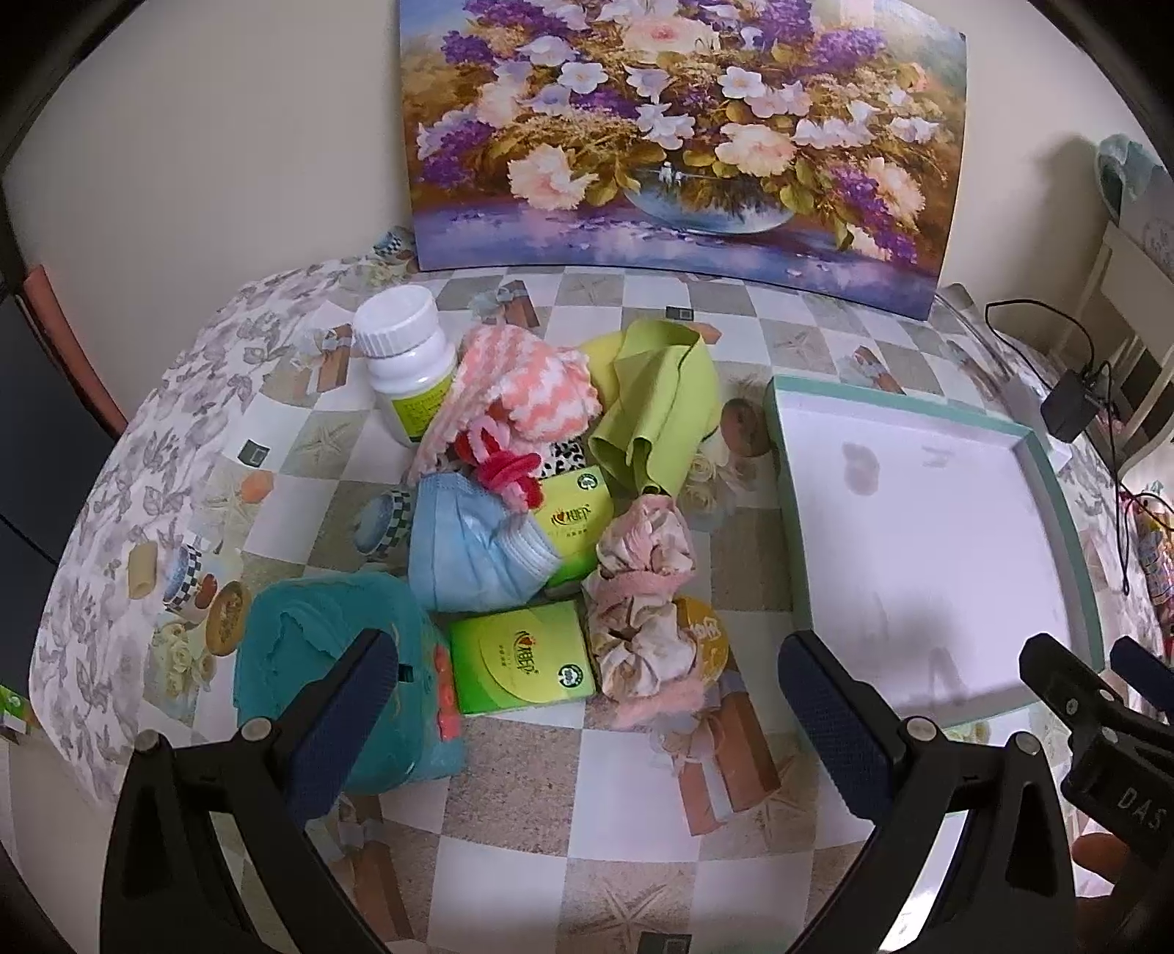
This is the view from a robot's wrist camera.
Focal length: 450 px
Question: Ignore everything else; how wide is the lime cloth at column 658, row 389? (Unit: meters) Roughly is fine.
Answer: 0.07 meters

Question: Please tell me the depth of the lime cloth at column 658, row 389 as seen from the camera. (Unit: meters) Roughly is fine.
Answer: 0.23 meters

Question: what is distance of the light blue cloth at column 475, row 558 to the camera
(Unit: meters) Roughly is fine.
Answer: 0.21 meters

